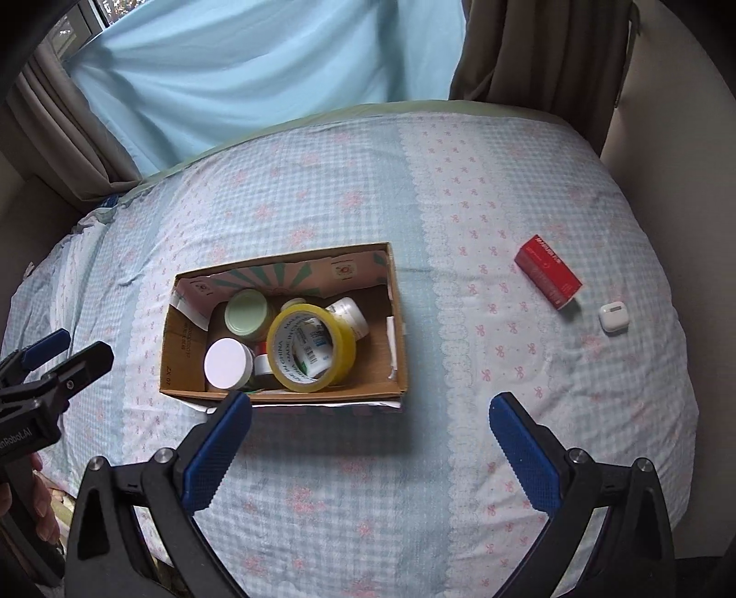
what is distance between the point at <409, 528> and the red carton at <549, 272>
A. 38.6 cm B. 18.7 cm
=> A.
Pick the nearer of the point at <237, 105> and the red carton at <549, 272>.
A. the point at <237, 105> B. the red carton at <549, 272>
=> B.
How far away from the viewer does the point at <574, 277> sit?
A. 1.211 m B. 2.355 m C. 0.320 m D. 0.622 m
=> C.
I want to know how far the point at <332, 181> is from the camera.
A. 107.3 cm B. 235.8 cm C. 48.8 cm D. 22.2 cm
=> C.
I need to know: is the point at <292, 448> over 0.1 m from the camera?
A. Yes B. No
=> A.
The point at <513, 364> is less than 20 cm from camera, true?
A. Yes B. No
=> B.
